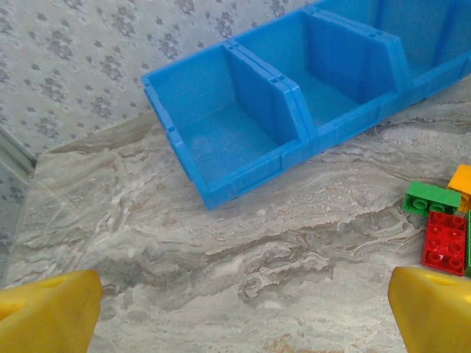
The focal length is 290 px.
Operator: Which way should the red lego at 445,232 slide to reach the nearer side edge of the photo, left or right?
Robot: right
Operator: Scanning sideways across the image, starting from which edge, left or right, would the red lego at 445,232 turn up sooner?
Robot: right
